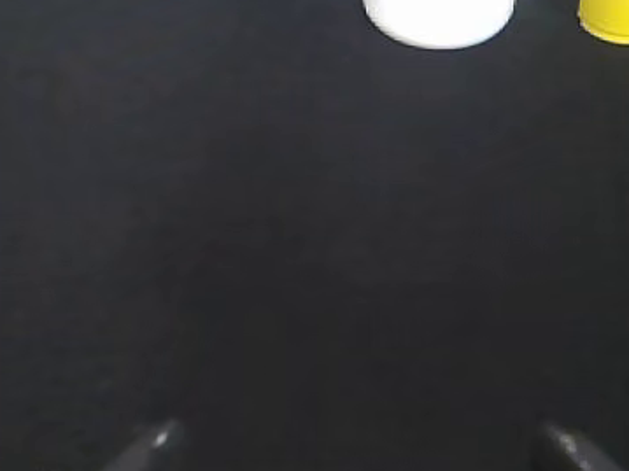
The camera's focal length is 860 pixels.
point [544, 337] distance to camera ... 345mm
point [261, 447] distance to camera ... 309mm
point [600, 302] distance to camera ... 358mm
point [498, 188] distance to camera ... 405mm
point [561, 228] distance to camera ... 388mm
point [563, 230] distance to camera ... 387mm
